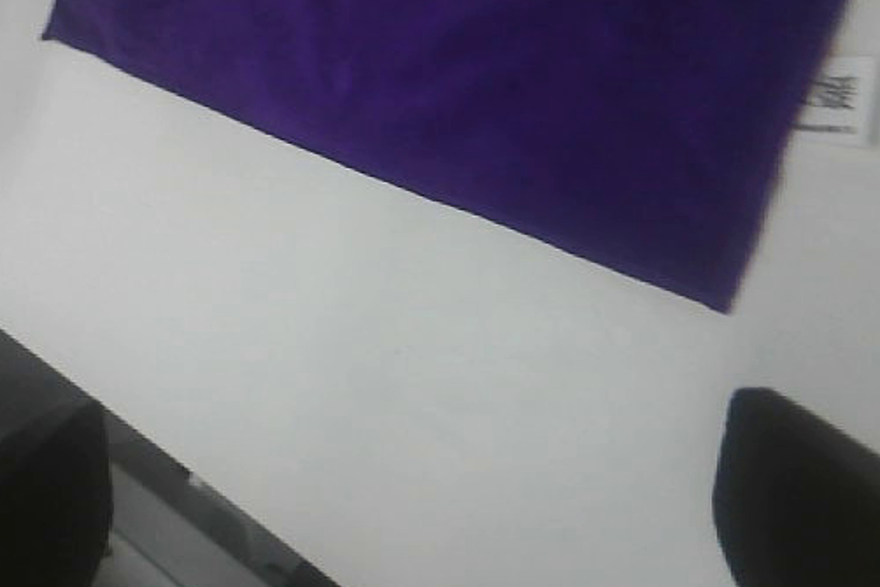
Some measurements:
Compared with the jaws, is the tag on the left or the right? right
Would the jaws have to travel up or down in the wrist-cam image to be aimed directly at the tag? up
